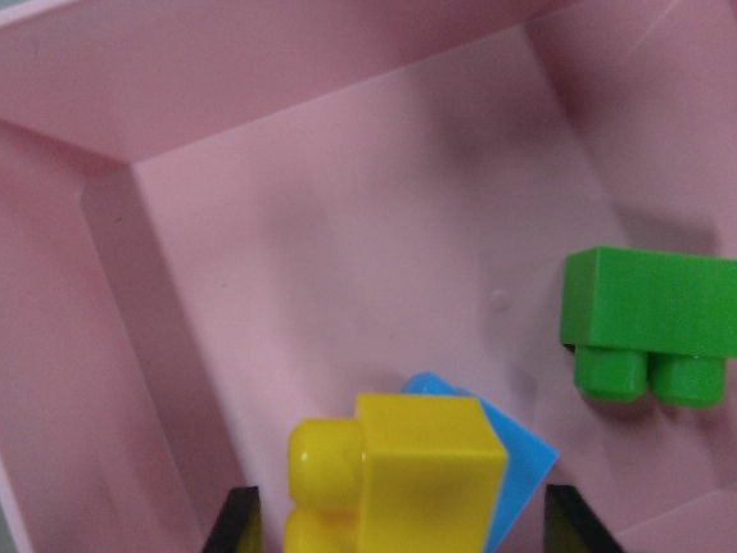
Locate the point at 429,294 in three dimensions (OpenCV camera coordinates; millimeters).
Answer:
(26, 8, 255)

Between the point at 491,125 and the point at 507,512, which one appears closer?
the point at 507,512

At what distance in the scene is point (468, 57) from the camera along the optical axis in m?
0.268

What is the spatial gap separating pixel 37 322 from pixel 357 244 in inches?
4.92

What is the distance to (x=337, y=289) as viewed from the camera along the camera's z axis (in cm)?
25.3

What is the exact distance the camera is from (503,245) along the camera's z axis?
0.851 ft

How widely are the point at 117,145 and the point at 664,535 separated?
269mm

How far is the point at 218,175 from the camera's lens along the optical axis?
0.256m

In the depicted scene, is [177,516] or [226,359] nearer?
[177,516]

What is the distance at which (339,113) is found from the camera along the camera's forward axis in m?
0.262

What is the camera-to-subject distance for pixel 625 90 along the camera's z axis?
27.0 cm

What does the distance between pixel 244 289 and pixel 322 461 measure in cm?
12.2

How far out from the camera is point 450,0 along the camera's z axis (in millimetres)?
232

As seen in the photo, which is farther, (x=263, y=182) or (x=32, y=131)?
(x=263, y=182)

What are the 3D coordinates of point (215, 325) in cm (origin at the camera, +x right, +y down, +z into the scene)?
(-6.5, 2.1, 24.9)

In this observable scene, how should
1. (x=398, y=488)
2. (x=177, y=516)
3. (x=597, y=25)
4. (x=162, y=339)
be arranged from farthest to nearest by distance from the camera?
(x=597, y=25), (x=162, y=339), (x=177, y=516), (x=398, y=488)

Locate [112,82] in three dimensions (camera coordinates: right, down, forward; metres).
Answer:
(-0.084, -0.064, 0.196)

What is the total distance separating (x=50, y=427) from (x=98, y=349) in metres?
0.051

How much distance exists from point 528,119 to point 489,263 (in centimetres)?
6.7

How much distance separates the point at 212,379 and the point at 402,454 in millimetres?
131

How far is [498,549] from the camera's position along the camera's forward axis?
24.6cm

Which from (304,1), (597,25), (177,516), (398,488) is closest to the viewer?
(398,488)

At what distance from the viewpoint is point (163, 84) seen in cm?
20.8
